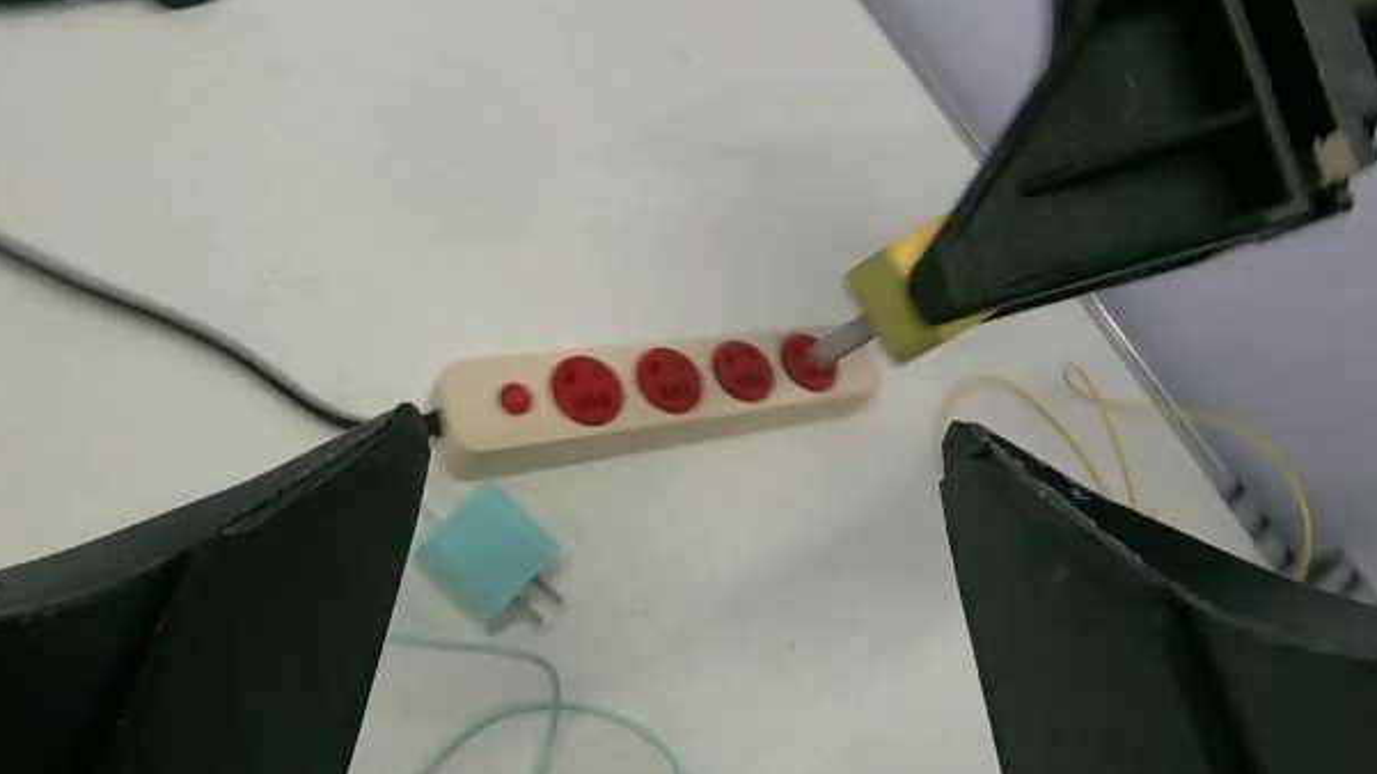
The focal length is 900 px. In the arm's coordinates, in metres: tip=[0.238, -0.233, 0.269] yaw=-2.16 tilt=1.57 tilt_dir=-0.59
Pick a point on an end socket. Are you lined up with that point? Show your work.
End socket: pixel (816, 362)
Spot straight below the gripper: (383, 769)
Offset right in the image ≈ 0.173 m
Offset up in the image ≈ 0.222 m
Image right, in the arm's axes = (cos(yaw), sin(yaw)) = (cos(-2.16), sin(-2.16)) = (-0.556, -0.831)
Image up, in the arm's axes = (-sin(yaw), cos(yaw)) = (0.831, -0.556)
Move = offset right · image right + offset up · image up = 0.173 · (-0.556, -0.831) + 0.222 · (0.831, -0.556) = (0.088, -0.267) m
New position = tip + move = (0.238, -0.233) + (0.088, -0.267) = (0.326, -0.500) m
Length of the move = √(0.088² + (-0.267)²) = 0.281 m
Lined up (within 0.02 m)? 0.281 ≥ 0.02, so no
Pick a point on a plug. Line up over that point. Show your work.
Plug: pixel (906, 298)
Spot straight below the gripper: (383, 769)
Offset right in the image ≈ 0.058 m
Offset up in the image ≈ 0.059 m
Image right, in the arm's axes = (cos(yaw), sin(yaw)) = (cos(-2.16), sin(-2.16)) = (-0.556, -0.831)
Image up, in the arm's axes = (-sin(yaw), cos(yaw)) = (0.831, -0.556)
Move = offset right · image right + offset up · image up = 0.058 · (-0.556, -0.831) + 0.059 · (0.831, -0.556) = (0.017, -0.081) m
New position = tip + move = (0.238, -0.233) + (0.017, -0.081) = (0.255, -0.314) m
Length of the move = √(0.017² + (-0.081)²) = 0.083 m
Lined up to begin with (within 0.02 m)? 0.083 ≥ 0.02, so no
